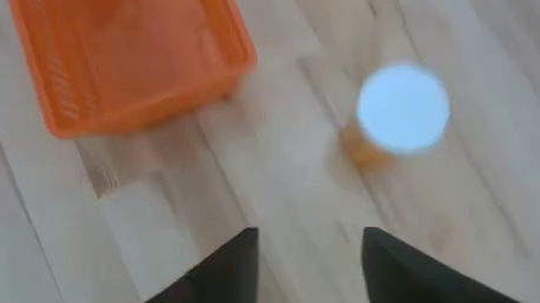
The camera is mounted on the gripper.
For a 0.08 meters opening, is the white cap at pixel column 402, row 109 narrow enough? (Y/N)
Y

